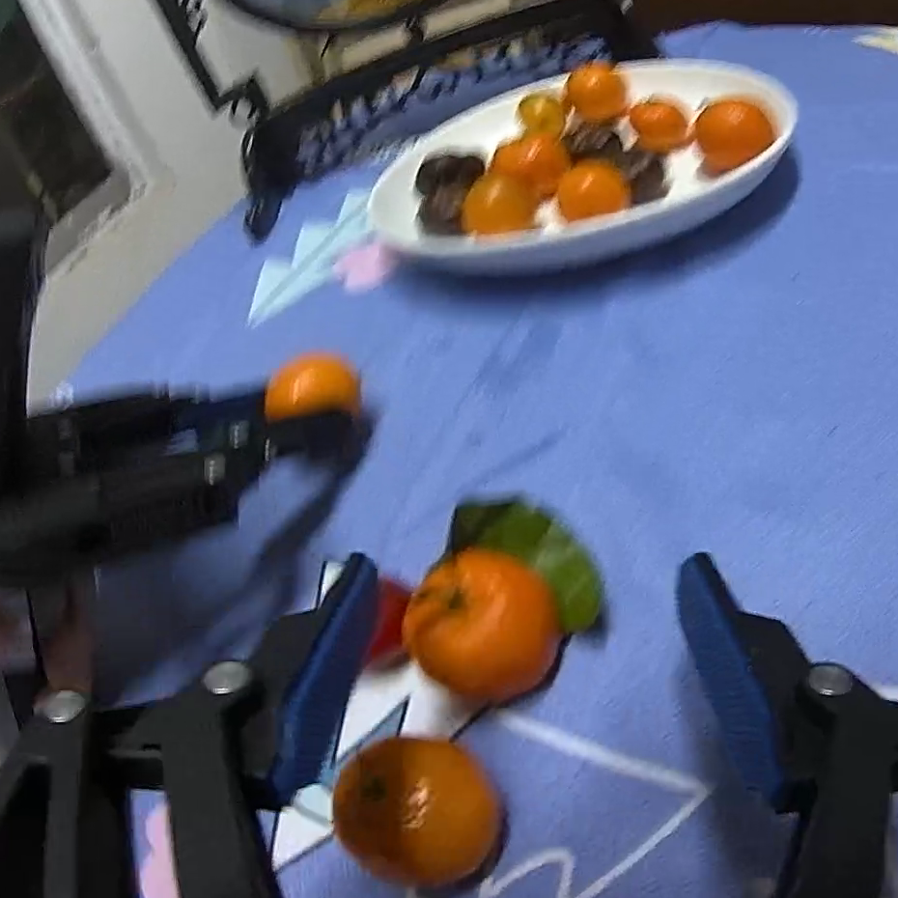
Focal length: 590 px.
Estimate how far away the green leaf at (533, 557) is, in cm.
16.3
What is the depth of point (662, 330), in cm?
23.0
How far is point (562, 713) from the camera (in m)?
0.143
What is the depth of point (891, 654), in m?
0.122
